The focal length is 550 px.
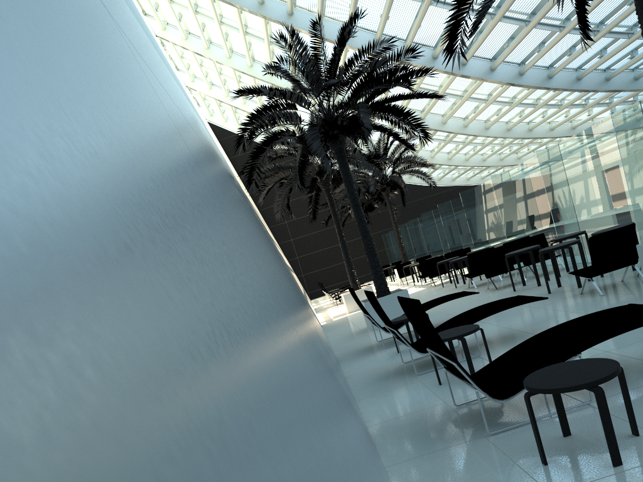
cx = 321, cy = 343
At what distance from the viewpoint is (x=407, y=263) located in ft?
79.0

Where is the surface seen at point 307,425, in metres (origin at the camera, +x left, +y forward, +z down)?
(0.03, 1.42, 0.22)

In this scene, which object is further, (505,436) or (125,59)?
(505,436)

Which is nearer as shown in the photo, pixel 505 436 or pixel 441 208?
pixel 505 436

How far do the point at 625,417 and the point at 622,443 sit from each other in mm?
423

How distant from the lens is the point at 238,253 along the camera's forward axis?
234 cm

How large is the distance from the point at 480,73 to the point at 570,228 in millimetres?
8505

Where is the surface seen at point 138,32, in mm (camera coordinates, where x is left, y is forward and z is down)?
(1847, 5523, -3134)

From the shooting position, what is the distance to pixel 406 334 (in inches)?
397

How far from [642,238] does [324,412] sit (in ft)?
29.8

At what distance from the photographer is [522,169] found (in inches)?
539

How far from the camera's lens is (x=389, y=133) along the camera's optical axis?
13102 mm

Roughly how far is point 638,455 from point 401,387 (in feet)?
11.0

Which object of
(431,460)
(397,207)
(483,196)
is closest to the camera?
(431,460)

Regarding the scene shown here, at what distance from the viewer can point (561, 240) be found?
35.8 feet

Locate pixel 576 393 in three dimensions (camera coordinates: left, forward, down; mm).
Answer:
(-2081, 4463, 411)

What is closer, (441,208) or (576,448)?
(576,448)

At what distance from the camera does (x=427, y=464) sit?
398 centimetres

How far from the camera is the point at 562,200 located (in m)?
11.8

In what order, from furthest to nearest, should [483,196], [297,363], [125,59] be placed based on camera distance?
[483,196] → [125,59] → [297,363]

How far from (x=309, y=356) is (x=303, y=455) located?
192 cm

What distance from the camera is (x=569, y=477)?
317cm

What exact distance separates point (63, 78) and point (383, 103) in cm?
1243
